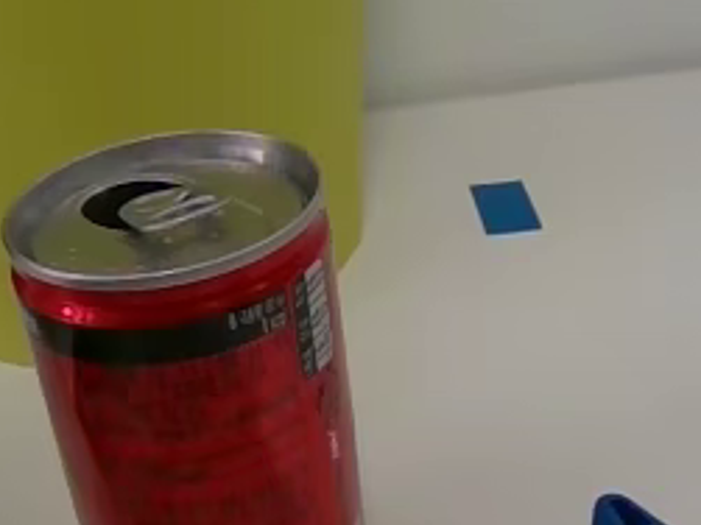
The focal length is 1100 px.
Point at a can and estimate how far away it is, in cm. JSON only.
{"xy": [185, 339], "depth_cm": 15.8}
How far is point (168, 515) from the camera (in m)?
0.17
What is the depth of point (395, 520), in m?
0.25
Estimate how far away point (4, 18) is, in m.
0.27
